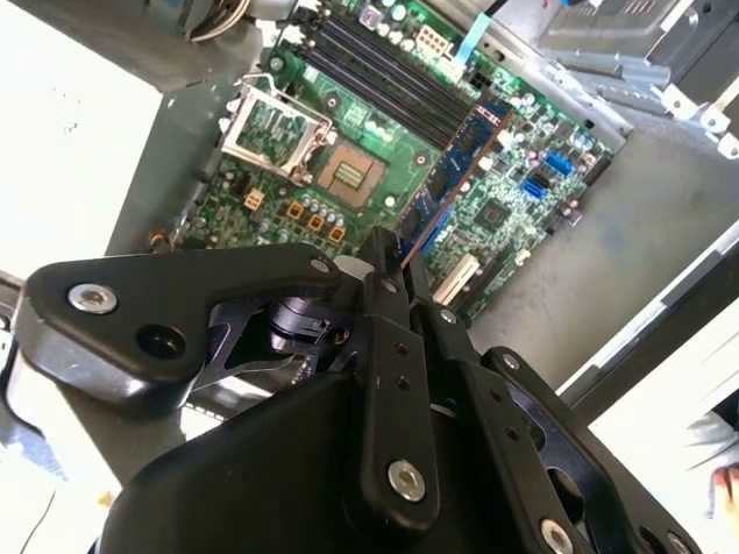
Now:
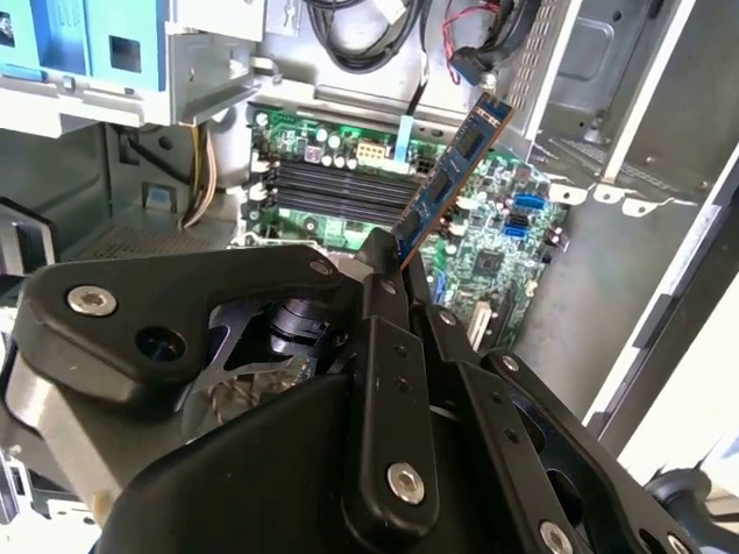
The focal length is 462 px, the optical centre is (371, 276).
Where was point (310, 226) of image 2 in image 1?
[331, 102]
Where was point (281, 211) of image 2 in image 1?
[308, 70]
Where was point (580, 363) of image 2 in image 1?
[564, 332]
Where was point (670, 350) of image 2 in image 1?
[699, 314]
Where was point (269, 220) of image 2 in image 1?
[290, 77]
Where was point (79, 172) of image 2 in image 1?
out of view
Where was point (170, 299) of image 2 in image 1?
on the gripper
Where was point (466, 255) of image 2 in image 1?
[475, 199]
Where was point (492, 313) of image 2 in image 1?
[478, 269]
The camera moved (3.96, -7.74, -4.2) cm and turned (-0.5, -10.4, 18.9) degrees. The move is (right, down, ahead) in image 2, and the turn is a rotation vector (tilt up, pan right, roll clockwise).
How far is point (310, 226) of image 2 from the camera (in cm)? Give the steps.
In image 1: (331, 102)
Lens distortion: small
Without the rotation = (331, 102) rotated by (0.5, 10.4, -18.9) degrees = (359, 108)
Shift in y = 108 - 226 = -118 px
Pixels from centre = 108 - 276 = -168 px
Depth = (focal length * move down - pixels from centre * move ahead) / shift = (462 * (-7.74) - (-168) * (-4.2)) / (-118) = (-3575.88 - 705.6) / (-118) = -4281.48 / (-118) = 36.3 cm
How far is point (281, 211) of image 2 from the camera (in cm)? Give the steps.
In image 1: (308, 70)
Lens distortion: small
Without the rotation = (308, 70) rotated by (0.5, 10.4, -18.9) degrees = (328, 87)
Shift in y = 87 - 211 = -124 px
Pixels from centre = 87 - 276 = -189 px
Depth = (focal length * move down - pixels from centre * move ahead) / shift = (462 * (-7.74) - (-189) * (-4.2)) / (-124) = (-3575.88 - 793.8) / (-124) = -4369.68 / (-124) = 35.2 cm
